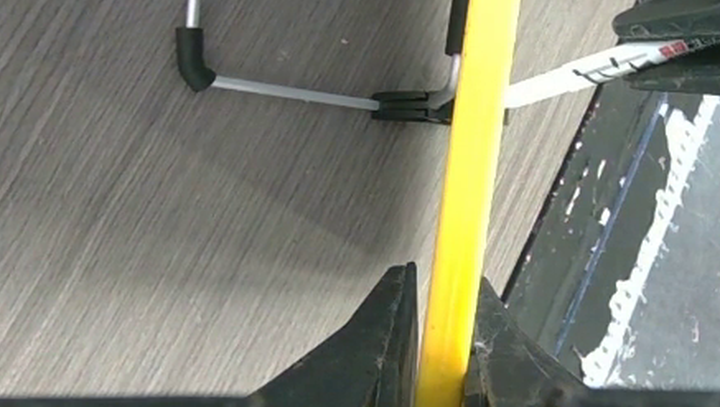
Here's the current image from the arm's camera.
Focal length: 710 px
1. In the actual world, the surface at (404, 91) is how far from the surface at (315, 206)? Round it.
Approximately 3 inches
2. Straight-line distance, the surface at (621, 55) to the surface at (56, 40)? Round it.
Approximately 8 inches
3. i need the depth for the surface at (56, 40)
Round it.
Approximately 11 inches
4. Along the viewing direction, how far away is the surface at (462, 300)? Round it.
Approximately 4 inches
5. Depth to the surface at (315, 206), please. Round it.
Approximately 13 inches
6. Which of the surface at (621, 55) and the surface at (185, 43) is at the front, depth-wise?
The surface at (621, 55)
